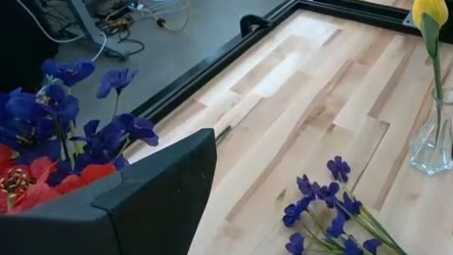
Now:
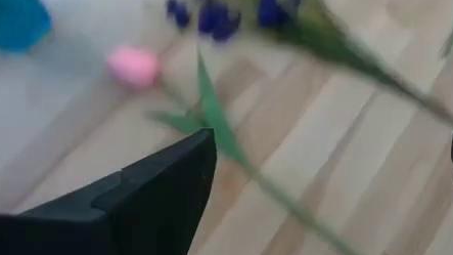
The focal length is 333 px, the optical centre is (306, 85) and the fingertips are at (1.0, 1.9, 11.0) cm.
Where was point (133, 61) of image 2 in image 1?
out of view
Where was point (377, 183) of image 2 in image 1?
out of view
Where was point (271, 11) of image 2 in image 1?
out of view
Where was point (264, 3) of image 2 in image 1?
[347, 252]
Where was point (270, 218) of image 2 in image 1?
out of view
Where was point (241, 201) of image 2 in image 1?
out of view
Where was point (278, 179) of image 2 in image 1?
out of view
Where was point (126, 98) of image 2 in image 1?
out of view
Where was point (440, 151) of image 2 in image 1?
out of view
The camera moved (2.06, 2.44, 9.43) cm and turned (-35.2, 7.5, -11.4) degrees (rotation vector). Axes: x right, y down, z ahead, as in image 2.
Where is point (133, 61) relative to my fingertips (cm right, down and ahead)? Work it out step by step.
Same point in image 1: out of view, so can't triangulate
Depth by eye: about 28.4 cm
Right of the camera: about -14.9 cm
Down from the camera: about -2.0 cm
From the fingertips = (right, down, depth) - fingertips = (-14.9, -2.0, 28.4) - (1.0, 1.9, 11.0) = (-15.9, -3.9, 17.4) cm
Would the fingertips close on that exact spot? no
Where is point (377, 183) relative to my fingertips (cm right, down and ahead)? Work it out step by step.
Same point in image 1: out of view, so can't triangulate
Depth by eye: about 31.6 cm
Right of the camera = (x - centre x) * depth / focal length = (377 - 306) * 31.6 / 333 = 6.7 cm
Down from the camera = (y - centre y) * depth / focal length = (183 - 85) * 31.6 / 333 = 9.3 cm
From the fingertips = (right, down, depth) - fingertips = (6.7, 9.3, 31.6) - (1.0, 1.9, 11.0) = (5.7, 7.4, 20.6) cm
Would the fingertips close on that exact spot? no
